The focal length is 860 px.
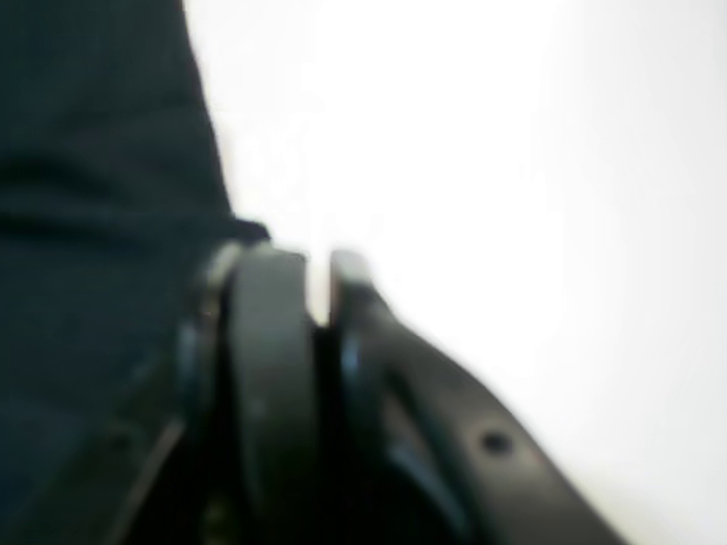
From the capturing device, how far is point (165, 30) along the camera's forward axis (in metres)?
0.200

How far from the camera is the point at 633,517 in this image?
6.13 inches

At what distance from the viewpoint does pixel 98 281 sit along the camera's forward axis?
16.6 centimetres

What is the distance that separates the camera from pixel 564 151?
0.197 meters

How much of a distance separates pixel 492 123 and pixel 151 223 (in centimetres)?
7.9

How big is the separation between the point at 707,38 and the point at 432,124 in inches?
2.94

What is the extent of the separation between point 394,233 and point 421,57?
48 millimetres

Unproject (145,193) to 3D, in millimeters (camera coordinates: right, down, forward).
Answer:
(-45, -16, 177)

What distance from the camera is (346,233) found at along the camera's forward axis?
0.179 meters

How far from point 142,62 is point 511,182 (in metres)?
0.085

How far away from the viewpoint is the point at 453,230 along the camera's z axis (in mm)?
183

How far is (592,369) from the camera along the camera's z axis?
0.558 ft

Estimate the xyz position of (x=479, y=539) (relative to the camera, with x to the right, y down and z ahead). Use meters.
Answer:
(0.010, 0.023, 0.071)

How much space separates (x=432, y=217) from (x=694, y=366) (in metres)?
0.060

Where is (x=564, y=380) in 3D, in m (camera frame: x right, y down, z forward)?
(0.039, 0.021, 0.168)

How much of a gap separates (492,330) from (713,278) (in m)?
0.050

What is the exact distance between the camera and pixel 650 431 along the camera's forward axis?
16.5 centimetres

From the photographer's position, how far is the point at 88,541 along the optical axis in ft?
0.223
